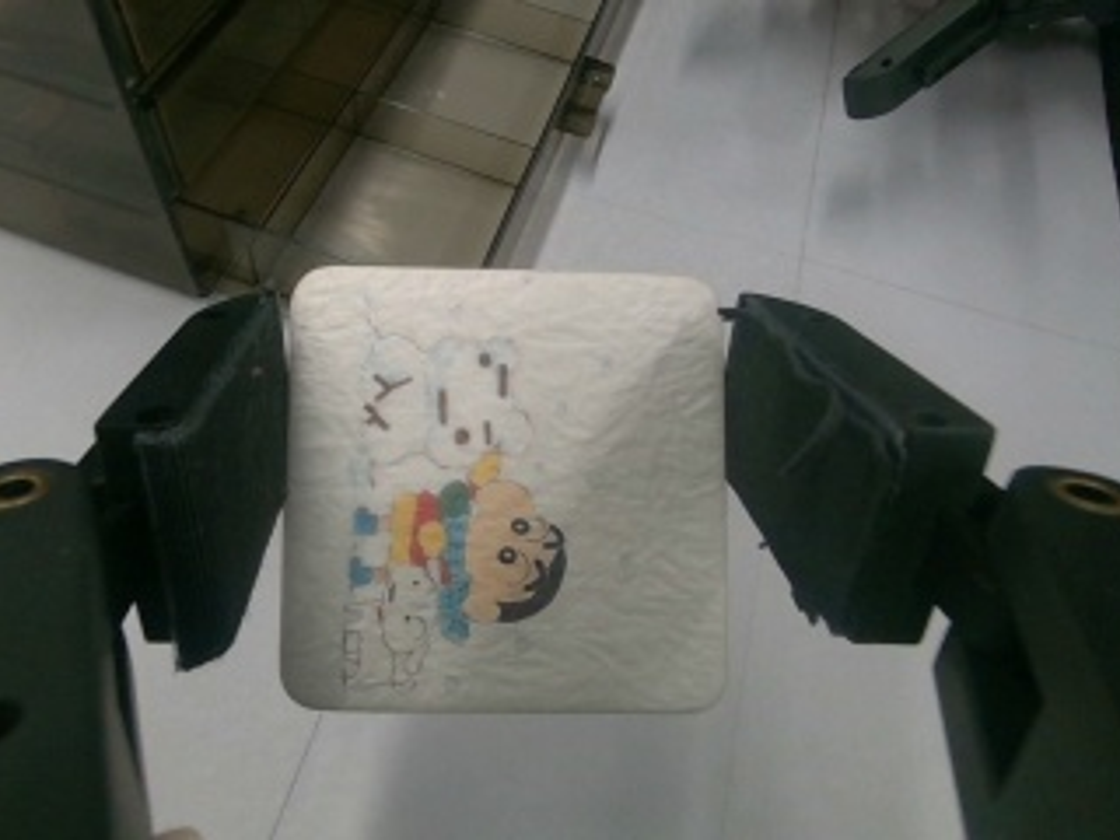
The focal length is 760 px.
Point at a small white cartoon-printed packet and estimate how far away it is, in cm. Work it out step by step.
Pixel: (509, 554)
Edge pixels: (502, 271), (502, 708)
Size in pixels = 708 − 271 = 437 px
Actual size ≈ 5.1 cm
Distance = focal length × actual size / size in pixels = 760 × 5.1 / 437 = 8.9 cm
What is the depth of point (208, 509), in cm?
7.2
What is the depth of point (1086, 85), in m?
0.309
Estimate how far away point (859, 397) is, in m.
0.072
